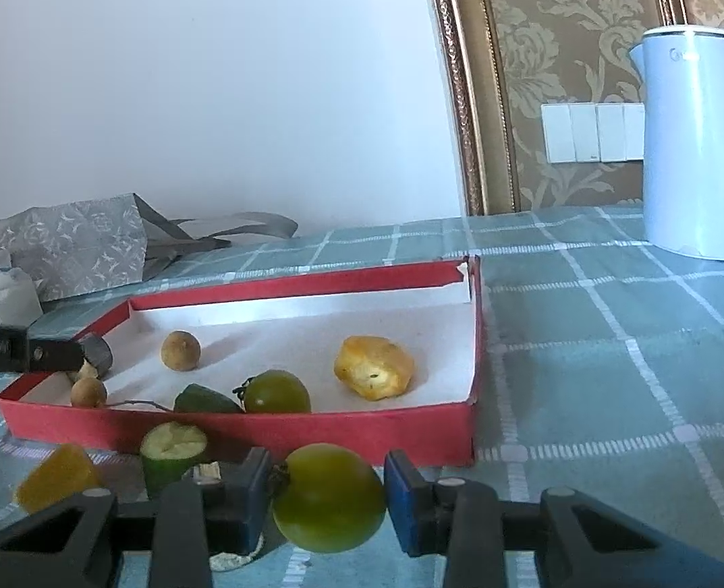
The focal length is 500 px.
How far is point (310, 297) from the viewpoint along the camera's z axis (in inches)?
16.07

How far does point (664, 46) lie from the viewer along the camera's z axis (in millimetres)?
390

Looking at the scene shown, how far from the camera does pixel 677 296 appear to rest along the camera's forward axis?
1.149 ft

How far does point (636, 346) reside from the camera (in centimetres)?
29.2

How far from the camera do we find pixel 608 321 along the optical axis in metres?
0.329

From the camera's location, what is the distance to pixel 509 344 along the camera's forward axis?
32.4 centimetres

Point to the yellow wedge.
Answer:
[59, 485]

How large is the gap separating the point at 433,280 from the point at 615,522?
31.5 cm

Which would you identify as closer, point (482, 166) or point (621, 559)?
point (621, 559)

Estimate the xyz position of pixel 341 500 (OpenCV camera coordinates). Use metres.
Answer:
(-0.005, 0.052, 0.120)

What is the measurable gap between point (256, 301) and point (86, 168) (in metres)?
0.704

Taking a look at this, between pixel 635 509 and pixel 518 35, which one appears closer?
pixel 635 509

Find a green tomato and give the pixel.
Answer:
(328, 499)

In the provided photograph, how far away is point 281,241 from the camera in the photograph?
698mm

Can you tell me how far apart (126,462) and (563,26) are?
76.2 centimetres

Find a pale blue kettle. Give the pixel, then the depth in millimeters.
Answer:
(706, 145), 393 millimeters

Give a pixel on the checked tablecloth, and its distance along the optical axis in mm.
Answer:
[679,396], 234 mm

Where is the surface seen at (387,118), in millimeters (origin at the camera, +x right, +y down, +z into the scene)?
(45, -292, 800)

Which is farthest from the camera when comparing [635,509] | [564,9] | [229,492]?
[564,9]

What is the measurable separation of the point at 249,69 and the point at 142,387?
0.647 metres

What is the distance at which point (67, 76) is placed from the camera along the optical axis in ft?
2.689
